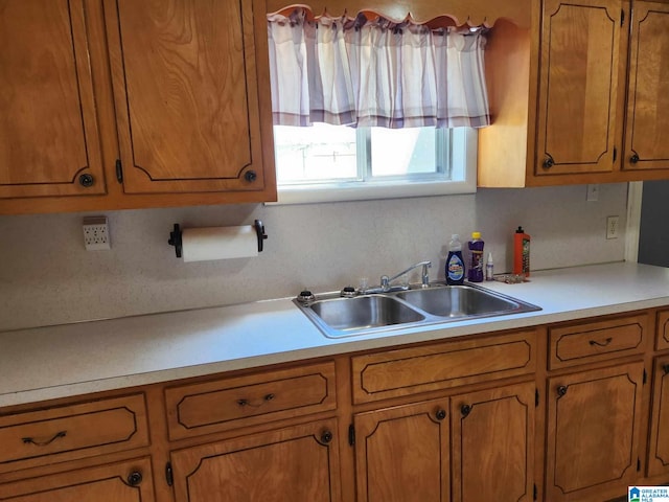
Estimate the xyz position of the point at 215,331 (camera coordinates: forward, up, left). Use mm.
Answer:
(1556, -271, 401)

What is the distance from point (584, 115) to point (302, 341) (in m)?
1.44

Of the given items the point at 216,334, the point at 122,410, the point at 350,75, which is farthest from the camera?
the point at 350,75

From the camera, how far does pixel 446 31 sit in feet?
6.24

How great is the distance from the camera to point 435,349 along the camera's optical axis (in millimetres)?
1520

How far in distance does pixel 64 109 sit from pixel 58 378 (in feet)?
2.45

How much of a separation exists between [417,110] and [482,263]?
75 cm

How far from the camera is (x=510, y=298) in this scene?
5.97 feet

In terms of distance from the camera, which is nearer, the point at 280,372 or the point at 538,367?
the point at 280,372

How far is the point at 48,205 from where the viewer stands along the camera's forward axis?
1.34 meters

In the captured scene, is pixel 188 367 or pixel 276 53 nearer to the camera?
pixel 188 367

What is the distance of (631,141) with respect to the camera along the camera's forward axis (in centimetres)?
192

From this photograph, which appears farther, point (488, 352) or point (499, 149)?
point (499, 149)

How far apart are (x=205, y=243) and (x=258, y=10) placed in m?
0.80

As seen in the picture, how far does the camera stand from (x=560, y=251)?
2305 mm

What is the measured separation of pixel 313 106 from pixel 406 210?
611 mm

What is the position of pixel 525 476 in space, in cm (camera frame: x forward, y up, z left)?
(171, -84, -71)

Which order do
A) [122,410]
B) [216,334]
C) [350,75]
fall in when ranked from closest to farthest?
[122,410] < [216,334] < [350,75]

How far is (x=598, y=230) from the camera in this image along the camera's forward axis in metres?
2.36

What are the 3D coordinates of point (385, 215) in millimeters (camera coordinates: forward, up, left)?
(2020, 154, -223)

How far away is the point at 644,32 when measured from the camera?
1861 millimetres

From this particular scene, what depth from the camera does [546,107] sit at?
5.92 ft

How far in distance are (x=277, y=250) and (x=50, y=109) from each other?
912 millimetres
